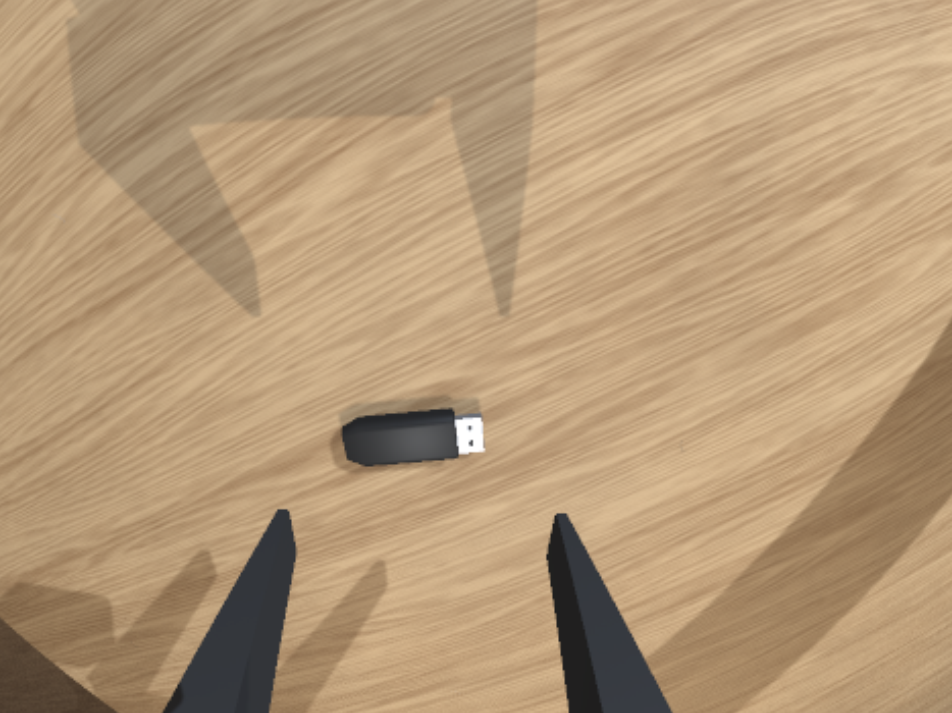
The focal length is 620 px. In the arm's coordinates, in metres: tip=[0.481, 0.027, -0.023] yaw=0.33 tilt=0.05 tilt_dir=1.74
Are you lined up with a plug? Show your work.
Plug: pixel (412, 436)
Where the gripper would land: (422, 406)
Error right in the picture ≈ -0.004 m
Error up in the picture ≈ -0.007 m
Picture right, in the arm's axes = (cos(yaw), sin(yaw)) = (cos(0.33), sin(0.33)) = (0.946, 0.324)
Picture up, in the arm's axes = (-sin(yaw), cos(yaw)) = (-0.324, 0.946)
Move = error right · picture right + error up · picture up = -0.004 · (0.946, 0.324) + (-0.007) · (-0.324, 0.946) = (-0.002, -0.008) m
Target = tip + move = (0.481, 0.027) + (-0.002, -0.008) = (0.479, 0.019) m
Length of the move = √((-0.002)² + (-0.008)²) = 0.008 m
Lined up (within 0.02 m)? 0.008 < 0.02, so yes
